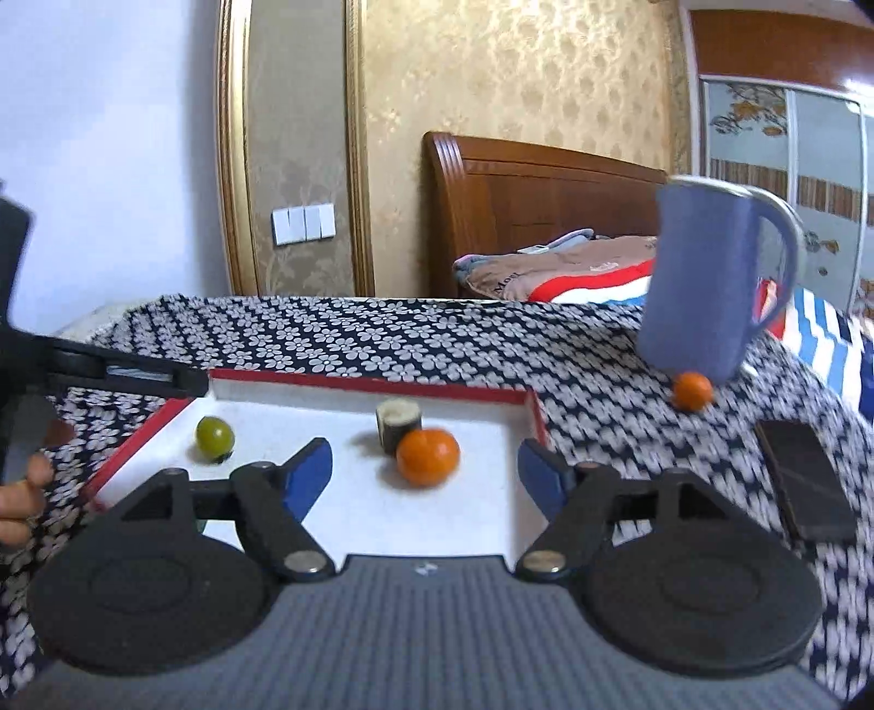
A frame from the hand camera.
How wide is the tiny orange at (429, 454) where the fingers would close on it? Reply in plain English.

To grasp the tiny orange at (429, 454), the gripper must open about 4.4 cm.

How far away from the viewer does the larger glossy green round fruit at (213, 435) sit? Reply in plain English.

The range from the camera to the larger glossy green round fruit at (213, 435) is 28.5 cm.

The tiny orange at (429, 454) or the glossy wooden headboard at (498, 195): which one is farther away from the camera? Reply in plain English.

Out of the tiny orange at (429, 454) and the glossy wooden headboard at (498, 195), the one further from the camera is the glossy wooden headboard.

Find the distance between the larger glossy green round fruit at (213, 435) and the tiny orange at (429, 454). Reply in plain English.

A straight line from the larger glossy green round fruit at (213, 435) to the tiny orange at (429, 454) would be 17.0 cm long.

